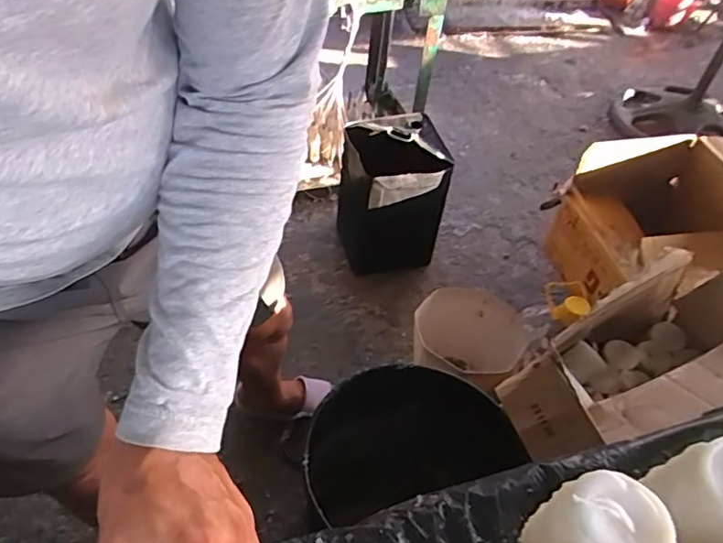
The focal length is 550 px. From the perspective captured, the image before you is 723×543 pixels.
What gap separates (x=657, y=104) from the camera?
1835 mm

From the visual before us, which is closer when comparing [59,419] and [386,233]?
[59,419]

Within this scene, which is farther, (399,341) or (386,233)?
(386,233)

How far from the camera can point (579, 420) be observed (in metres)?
0.80

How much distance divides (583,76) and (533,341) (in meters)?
1.32

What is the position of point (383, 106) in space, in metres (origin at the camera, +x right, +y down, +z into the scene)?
(0.059, -0.494, 1.687)

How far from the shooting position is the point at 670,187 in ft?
4.25

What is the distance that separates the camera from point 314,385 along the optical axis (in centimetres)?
121.0

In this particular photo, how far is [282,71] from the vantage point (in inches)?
13.17

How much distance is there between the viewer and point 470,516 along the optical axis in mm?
454

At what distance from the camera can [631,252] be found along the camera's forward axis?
3.592 ft

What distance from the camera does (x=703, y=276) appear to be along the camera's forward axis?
1.10m

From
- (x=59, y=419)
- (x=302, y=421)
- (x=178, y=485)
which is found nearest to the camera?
(x=178, y=485)

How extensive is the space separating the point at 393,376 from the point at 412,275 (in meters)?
0.56

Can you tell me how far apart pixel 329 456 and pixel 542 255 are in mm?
850

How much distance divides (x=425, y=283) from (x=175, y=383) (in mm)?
1192

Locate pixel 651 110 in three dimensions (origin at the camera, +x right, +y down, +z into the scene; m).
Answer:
(0.897, -0.509, 1.890)

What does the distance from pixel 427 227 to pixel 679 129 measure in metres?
0.79

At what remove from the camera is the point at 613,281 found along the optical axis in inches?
44.53

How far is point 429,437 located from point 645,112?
1.48 meters

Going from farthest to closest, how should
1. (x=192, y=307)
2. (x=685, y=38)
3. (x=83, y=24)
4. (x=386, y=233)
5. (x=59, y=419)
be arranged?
1. (x=685, y=38)
2. (x=386, y=233)
3. (x=59, y=419)
4. (x=192, y=307)
5. (x=83, y=24)

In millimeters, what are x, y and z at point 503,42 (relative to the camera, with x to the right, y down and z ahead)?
(520, -861, 2173)
